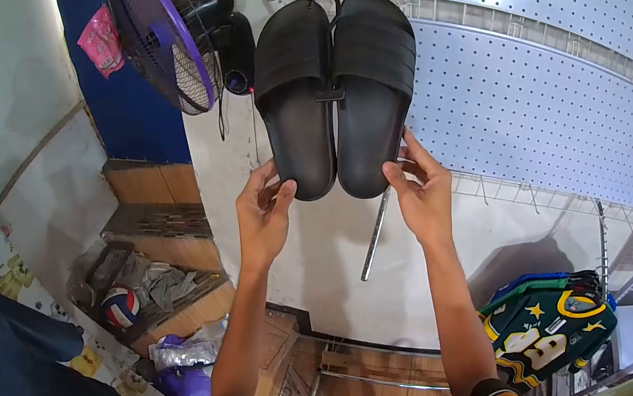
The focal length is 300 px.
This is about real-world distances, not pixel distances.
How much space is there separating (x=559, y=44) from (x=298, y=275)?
1.195m

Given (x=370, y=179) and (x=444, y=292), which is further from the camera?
(x=370, y=179)

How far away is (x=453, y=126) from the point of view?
530 mm

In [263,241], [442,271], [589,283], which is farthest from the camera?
[589,283]

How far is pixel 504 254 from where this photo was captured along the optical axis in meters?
1.034

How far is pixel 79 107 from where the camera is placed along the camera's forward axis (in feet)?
3.532

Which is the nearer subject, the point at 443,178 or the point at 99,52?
the point at 443,178

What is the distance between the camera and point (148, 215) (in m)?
1.391

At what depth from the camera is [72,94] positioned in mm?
1087

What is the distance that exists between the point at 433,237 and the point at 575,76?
429 millimetres

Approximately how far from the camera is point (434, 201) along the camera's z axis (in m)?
0.343

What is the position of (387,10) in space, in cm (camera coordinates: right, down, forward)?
(9.2, -24.5, 32.7)

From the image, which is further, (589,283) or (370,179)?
(589,283)

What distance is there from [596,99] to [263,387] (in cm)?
152.4

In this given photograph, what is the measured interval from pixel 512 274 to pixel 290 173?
3.971ft

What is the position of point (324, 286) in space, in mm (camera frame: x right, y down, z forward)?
(35, 374, 1226)

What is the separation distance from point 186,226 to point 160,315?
465mm

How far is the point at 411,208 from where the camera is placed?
351mm

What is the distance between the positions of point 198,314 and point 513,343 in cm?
137.9

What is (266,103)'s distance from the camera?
37.9cm

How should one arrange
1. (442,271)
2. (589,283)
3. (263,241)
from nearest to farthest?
1. (442,271)
2. (263,241)
3. (589,283)

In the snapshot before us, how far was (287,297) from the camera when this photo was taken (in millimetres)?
1374

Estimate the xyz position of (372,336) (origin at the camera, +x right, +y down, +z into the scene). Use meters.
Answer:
(0.281, 0.709, 1.382)
